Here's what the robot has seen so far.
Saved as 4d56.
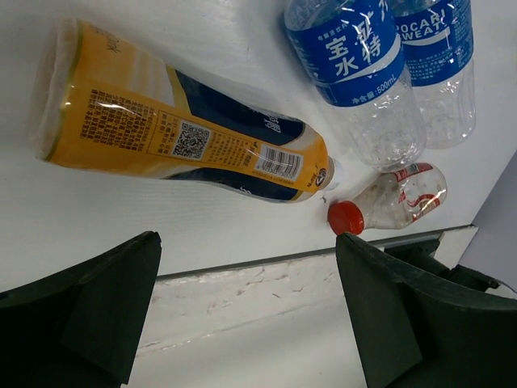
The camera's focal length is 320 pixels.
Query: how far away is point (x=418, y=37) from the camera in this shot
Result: 23.0 cm from the camera.
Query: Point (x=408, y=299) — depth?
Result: Maybe 7.5 cm.
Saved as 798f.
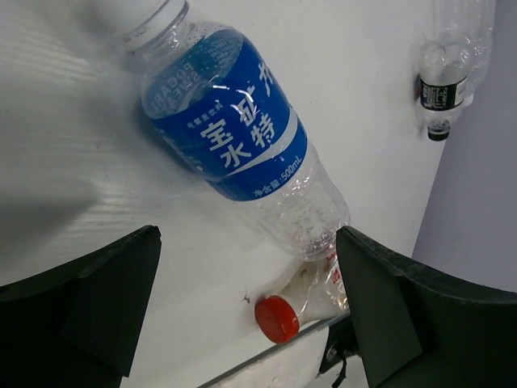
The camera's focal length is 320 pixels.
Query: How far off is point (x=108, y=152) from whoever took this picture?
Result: 15.5 cm, roughly.
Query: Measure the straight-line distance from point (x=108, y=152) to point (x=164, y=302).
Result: About 10.5 cm.
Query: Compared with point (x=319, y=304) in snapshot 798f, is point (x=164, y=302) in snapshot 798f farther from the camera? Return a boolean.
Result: false
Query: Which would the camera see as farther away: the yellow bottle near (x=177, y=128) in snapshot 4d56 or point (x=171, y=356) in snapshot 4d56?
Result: Probably point (x=171, y=356) in snapshot 4d56.
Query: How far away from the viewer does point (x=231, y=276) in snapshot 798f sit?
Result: I'd estimate 25.0 cm.
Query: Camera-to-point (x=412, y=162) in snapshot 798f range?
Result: Looks like 51.4 cm.
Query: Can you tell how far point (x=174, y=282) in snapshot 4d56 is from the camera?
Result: Point (x=174, y=282) in snapshot 4d56 sits about 27.9 cm away.
